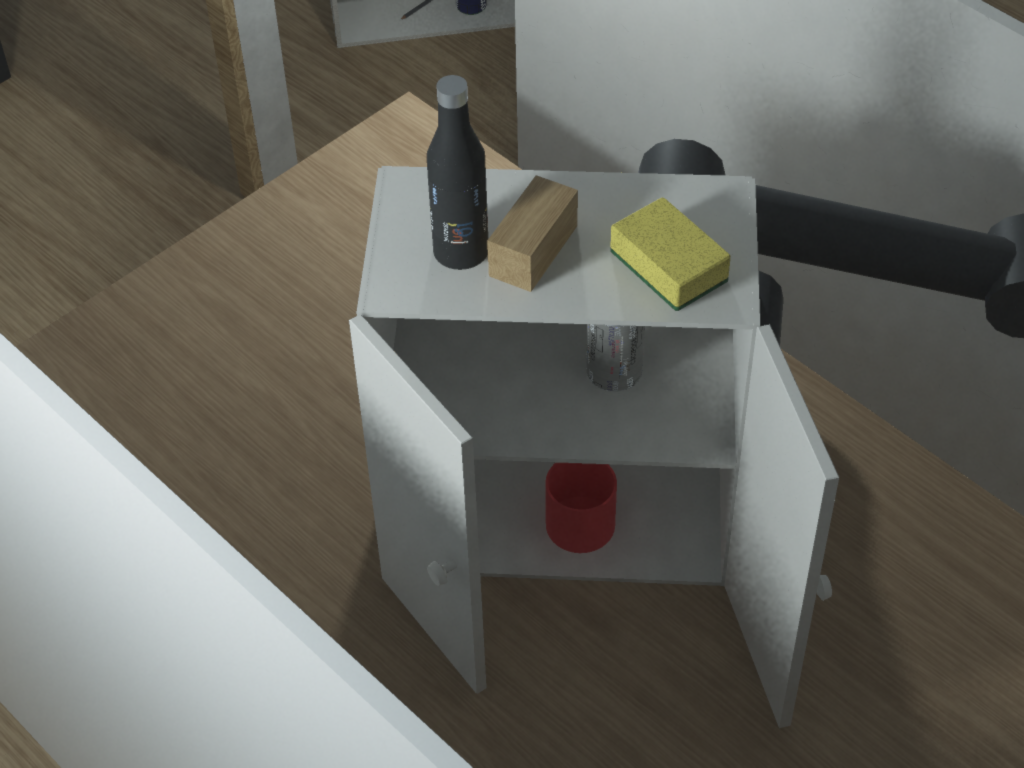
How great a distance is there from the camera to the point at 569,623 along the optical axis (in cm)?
226.2

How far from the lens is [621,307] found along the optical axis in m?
1.94

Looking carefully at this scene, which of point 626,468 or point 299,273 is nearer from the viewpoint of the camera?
point 626,468

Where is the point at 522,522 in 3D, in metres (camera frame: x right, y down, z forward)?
(0.013, 0.175, 2.350)

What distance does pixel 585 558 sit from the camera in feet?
7.59

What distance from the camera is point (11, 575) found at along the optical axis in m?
2.34

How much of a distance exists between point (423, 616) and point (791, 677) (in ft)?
1.47

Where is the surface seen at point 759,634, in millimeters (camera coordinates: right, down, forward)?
(288, 291, 2165)

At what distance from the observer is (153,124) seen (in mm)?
3865

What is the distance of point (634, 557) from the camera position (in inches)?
91.08

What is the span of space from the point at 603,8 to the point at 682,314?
1013 mm

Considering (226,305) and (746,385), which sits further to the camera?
(226,305)

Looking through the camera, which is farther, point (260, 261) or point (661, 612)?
point (260, 261)

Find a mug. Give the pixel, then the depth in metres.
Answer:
(580, 505), 2.361 metres

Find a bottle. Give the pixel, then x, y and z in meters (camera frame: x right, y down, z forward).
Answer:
(457, 181), at (-0.055, -0.204, 1.878)

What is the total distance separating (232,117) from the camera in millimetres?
3550

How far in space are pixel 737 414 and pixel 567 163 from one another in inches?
43.89

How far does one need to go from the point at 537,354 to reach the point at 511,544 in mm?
264

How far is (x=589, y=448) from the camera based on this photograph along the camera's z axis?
6.964 feet
